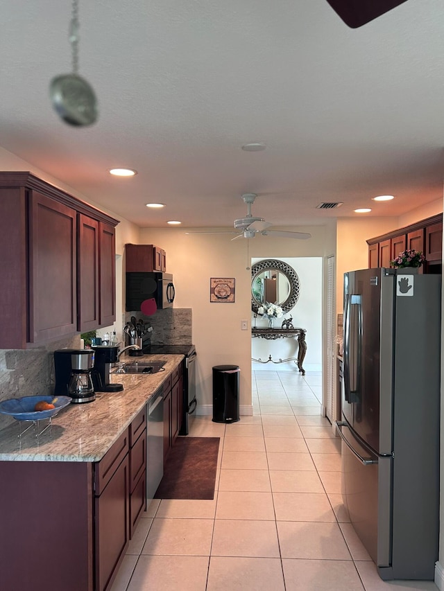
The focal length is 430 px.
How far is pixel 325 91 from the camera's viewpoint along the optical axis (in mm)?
1721

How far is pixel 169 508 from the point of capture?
3.32 m

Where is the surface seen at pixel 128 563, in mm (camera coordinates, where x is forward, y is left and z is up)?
(2637, 574, -1651)

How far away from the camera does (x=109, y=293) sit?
338 centimetres

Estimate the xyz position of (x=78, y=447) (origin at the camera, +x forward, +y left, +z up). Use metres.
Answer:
(2.07, 0.69, -0.73)

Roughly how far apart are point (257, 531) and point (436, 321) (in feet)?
6.13

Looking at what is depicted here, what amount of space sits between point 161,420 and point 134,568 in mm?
1201

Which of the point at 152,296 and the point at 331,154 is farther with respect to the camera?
the point at 152,296

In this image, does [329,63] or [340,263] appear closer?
[329,63]

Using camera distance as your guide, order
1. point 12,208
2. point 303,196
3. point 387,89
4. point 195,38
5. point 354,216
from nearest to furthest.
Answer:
point 195,38 → point 387,89 → point 12,208 → point 303,196 → point 354,216

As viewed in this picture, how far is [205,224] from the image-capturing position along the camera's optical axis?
5.52 metres

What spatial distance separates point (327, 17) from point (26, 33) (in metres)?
0.91

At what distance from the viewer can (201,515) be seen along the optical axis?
3.21m

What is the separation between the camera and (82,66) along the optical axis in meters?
1.52

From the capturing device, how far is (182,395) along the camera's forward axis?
16.0ft

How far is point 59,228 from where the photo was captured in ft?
7.89

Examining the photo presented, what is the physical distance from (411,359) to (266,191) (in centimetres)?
178

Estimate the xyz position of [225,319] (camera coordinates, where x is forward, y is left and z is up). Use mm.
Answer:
(5758, -51, -326)

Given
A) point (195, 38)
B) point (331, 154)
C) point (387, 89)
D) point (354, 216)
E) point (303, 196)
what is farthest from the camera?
point (354, 216)

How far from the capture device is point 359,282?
114 inches

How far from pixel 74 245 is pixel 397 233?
2770 millimetres

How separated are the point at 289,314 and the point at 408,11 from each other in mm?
7566

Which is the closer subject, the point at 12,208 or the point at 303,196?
the point at 12,208
